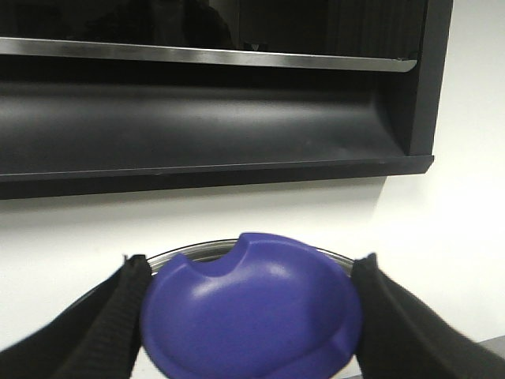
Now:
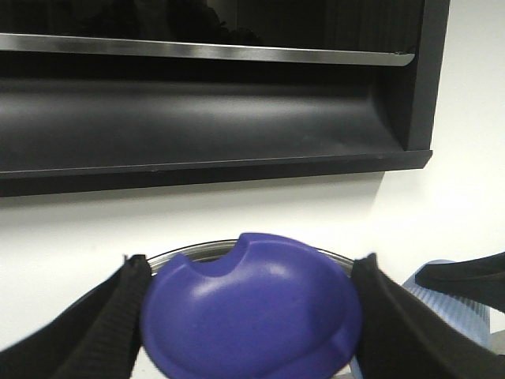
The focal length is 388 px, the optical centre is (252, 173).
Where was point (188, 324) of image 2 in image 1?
moved
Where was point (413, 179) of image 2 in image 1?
[415, 184]
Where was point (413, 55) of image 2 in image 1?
[415, 61]
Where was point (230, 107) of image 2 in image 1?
[233, 112]
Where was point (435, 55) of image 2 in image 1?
[437, 61]
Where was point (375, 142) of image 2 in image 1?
[378, 147]
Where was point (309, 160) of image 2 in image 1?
[312, 165]
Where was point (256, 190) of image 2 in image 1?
[258, 194]
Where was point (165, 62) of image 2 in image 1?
[170, 67]
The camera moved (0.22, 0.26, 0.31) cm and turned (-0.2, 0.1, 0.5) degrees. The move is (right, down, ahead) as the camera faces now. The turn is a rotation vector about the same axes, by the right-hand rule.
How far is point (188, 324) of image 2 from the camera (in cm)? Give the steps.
Match in image 1: it moved, so can't triangulate
Depth ≈ 9.4 cm
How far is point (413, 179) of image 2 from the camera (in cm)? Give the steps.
Match in image 1: (415, 184)
Lens distortion: small
With the camera's turn undone = (415, 184) rotated by (0.2, -0.1, -0.5) degrees = (414, 181)
Parallax in y = 181 − 179 = 2 px, too small to triangulate
Depth ≈ 55.3 cm
